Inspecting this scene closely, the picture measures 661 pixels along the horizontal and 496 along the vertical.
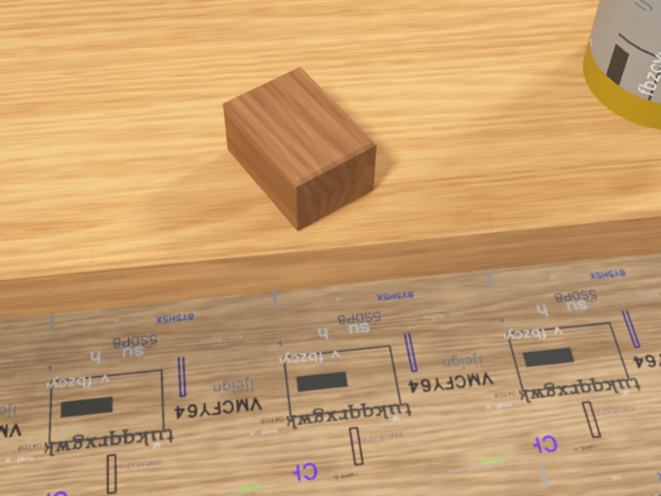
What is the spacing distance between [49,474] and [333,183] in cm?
100.4

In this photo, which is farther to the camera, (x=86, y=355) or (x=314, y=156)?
(x=86, y=355)

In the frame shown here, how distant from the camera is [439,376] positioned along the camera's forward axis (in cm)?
137.2

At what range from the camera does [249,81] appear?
1.494ft

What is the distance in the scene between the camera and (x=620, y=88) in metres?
0.43

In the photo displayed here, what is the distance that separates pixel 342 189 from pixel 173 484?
952 millimetres

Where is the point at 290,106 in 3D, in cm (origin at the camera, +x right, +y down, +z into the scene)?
(-1.6, -5.6, 40.5)

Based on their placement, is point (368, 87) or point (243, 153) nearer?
point (243, 153)

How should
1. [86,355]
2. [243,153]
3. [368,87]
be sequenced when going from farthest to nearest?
1. [86,355]
2. [368,87]
3. [243,153]

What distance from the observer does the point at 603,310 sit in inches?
56.61

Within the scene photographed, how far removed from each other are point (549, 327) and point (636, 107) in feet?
3.33

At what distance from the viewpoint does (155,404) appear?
1343 millimetres

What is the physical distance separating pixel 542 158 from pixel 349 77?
0.306 feet

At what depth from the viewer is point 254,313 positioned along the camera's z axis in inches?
56.26

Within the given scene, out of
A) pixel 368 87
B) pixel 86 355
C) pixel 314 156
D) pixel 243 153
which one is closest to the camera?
pixel 314 156

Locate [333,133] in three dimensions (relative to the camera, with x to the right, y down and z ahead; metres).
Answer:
(0.001, -0.044, 0.397)

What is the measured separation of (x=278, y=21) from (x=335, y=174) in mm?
119

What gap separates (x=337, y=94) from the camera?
45.1 centimetres

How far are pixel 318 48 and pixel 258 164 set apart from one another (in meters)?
0.09

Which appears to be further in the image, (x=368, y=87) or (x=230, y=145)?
(x=368, y=87)

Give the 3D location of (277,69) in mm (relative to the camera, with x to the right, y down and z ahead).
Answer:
(-24, -80, 460)

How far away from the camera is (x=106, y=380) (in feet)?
4.47

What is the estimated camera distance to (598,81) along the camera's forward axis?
17.54 inches
